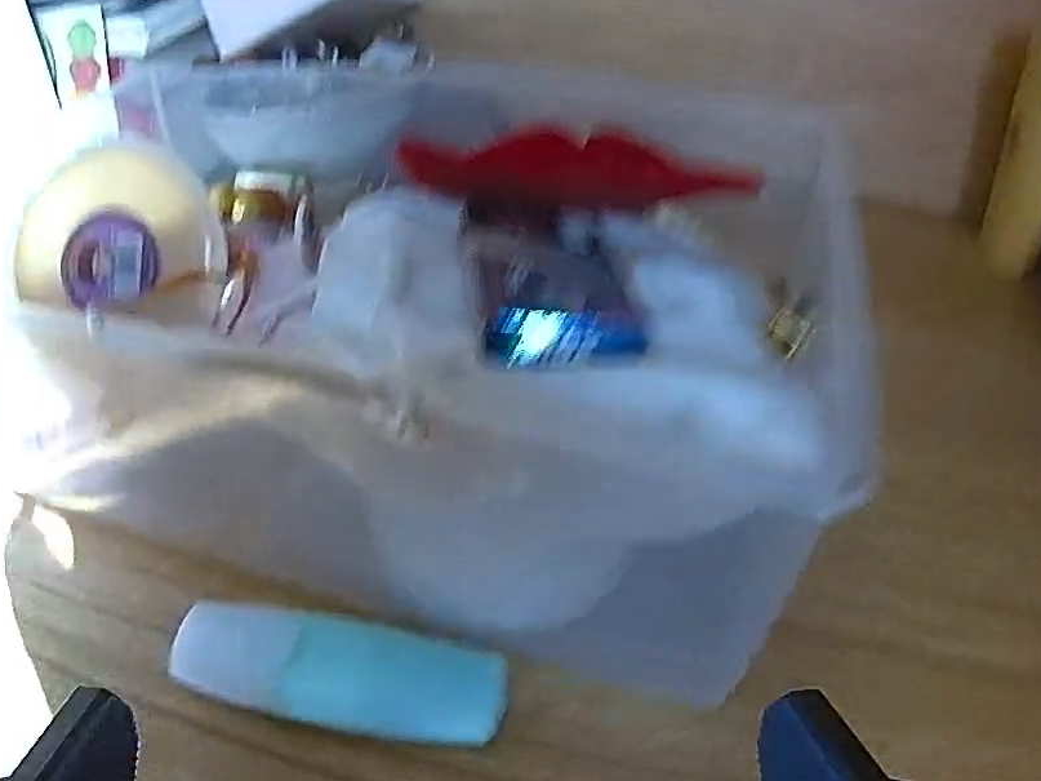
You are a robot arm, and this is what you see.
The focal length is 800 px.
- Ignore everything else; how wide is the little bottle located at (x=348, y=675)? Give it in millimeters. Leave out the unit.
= 25
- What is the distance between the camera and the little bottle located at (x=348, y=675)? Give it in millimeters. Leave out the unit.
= 158
